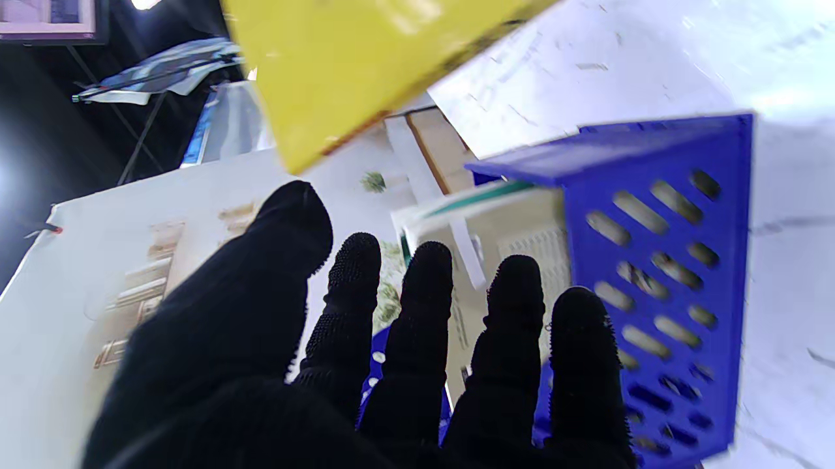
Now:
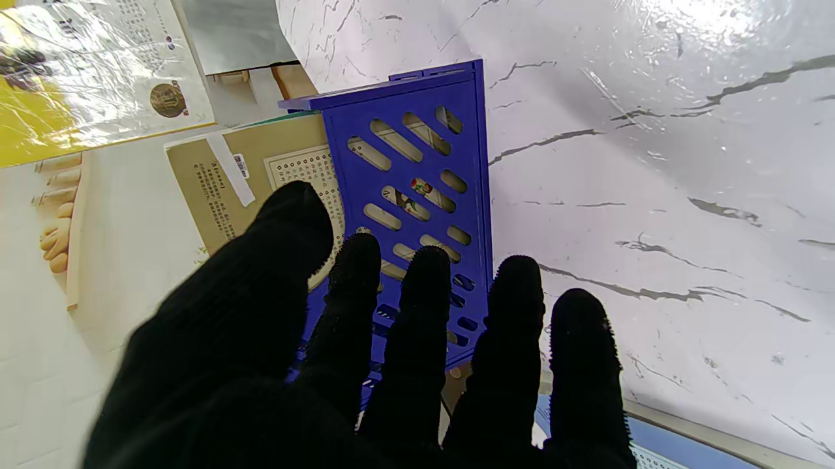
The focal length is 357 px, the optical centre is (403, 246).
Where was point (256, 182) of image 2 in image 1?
[488, 264]
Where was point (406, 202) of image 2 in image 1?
[640, 278]
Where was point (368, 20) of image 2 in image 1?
[549, 69]
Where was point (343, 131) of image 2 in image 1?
[583, 205]
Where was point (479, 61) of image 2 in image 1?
[748, 116]
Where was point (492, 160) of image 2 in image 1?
[759, 229]
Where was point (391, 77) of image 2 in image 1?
[582, 127]
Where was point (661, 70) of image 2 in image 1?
out of view
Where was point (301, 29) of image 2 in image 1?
[449, 80]
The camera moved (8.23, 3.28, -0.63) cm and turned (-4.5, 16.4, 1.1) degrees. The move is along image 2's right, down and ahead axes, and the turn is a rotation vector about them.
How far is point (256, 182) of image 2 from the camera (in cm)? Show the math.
Same point in image 1: (488, 264)
Lens distortion: small
Corrected for the turn = (488, 264) rotated by (4.5, -16.4, -1.1) degrees = (384, 235)
Shift in x = 384 - 256 = 128 px
Pixels from centre = 384 - 403 = -19 px
Depth = (focal length * move right - pixels from centre * move ahead) / shift = (357 * 8.23 - (-19) * (-0.63)) / 128 = (2938.11 - 11.97) / 128 = 2926.14 / 128 = 22.9 cm
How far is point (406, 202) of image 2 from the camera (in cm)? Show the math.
Same point in image 1: (640, 278)
Lens distortion: small
Corrected for the turn = (640, 278) rotated by (4.5, -16.4, -1.1) degrees = (513, 244)
Shift in x = 513 - 406 = 107 px
Pixels from centre = 513 - 403 = 110 px
Depth = (focal length * move right - pixels from centre * move ahead) / shift = (357 * 8.23 - 110 * (-0.63)) / 107 = (2938.11 - (-69.3)) / 107 = 3007.41 / 107 = 28.1 cm
